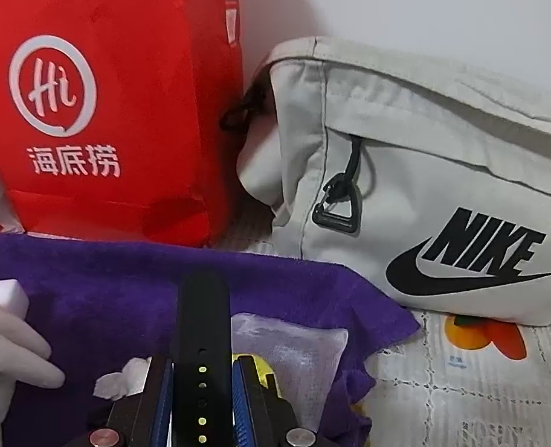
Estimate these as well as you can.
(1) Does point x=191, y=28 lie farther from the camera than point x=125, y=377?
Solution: Yes.
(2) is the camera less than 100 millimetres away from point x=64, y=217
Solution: No.
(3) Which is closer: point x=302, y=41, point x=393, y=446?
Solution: That's point x=393, y=446.
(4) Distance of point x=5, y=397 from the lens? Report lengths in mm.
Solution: That's 167 millimetres.
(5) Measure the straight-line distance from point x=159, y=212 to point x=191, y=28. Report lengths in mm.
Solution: About 144 millimetres apart.
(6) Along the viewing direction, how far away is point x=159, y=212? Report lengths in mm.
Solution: Looks like 283 millimetres.
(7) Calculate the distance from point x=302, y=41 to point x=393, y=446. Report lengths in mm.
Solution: 258 millimetres
